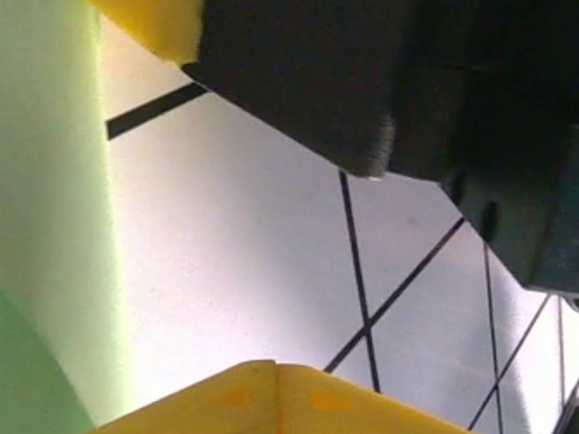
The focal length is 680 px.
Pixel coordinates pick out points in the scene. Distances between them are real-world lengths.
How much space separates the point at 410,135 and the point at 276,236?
78mm

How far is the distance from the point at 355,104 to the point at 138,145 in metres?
0.057

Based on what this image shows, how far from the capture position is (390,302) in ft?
0.802

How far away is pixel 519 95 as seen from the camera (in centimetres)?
10.3

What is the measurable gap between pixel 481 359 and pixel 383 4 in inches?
10.05

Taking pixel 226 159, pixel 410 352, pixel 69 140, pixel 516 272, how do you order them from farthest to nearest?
pixel 410 352 > pixel 226 159 > pixel 69 140 > pixel 516 272

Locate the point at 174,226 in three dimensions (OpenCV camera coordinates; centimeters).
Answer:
(-2.6, 0.2, 15.5)

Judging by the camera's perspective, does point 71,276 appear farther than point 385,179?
No

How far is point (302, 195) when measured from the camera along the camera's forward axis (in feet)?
0.634

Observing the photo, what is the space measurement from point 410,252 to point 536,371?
187 mm

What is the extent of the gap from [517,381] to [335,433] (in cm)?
32.7

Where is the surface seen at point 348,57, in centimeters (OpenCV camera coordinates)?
(0.9, -2.4, 10.2)

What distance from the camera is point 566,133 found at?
0.288 feet

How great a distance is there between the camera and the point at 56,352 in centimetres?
13.4

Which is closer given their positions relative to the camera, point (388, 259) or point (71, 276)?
point (71, 276)

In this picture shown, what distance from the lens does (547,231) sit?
0.091m

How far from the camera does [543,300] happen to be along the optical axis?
1.299ft

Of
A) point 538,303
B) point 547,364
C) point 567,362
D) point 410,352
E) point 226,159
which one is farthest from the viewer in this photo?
point 567,362

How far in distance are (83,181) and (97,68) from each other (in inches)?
0.89

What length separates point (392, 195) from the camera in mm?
236

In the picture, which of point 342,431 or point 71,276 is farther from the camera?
point 71,276

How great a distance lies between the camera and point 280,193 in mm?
185

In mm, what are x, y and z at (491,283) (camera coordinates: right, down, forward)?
(93, 30, 324)
